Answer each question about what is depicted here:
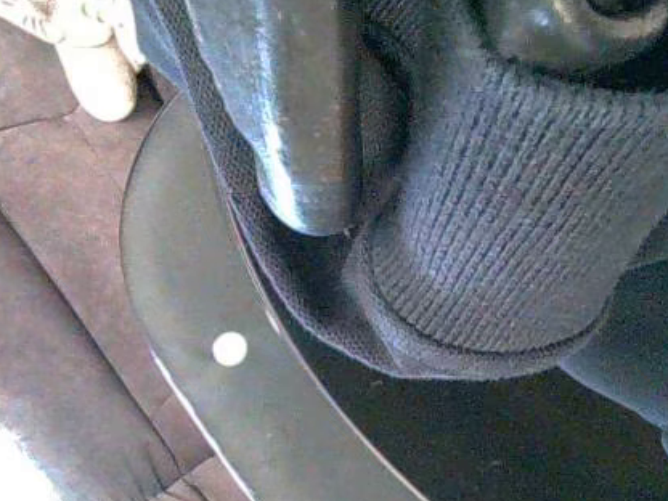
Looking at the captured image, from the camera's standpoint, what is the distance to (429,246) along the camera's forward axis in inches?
2.89

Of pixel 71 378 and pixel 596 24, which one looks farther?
pixel 71 378

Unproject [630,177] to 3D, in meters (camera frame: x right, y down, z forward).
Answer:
(0.028, -0.007, 0.060)

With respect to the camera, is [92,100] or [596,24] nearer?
[596,24]

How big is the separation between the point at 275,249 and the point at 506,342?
0.127 ft

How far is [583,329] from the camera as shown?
0.079 metres

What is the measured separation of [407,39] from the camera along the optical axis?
70 mm

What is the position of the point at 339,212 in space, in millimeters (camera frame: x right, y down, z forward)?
(1, -4, 78)

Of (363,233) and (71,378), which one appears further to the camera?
(71,378)

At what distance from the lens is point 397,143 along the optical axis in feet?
0.247

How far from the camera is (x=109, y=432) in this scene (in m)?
0.851

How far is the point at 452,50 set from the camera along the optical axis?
60 millimetres

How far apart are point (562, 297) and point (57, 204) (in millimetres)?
813

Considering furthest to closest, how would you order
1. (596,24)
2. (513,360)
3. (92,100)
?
1. (92,100)
2. (513,360)
3. (596,24)

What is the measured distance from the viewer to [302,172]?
7.2 centimetres

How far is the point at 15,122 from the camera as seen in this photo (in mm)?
753

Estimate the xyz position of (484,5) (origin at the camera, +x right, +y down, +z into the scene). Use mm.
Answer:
(14, -22, 58)

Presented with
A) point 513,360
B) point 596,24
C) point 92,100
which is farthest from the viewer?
point 92,100

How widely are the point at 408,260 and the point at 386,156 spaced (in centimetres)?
1.3

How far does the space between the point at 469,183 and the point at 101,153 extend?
0.783 meters

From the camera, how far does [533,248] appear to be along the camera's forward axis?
0.067 meters

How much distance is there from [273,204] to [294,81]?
0.87 inches
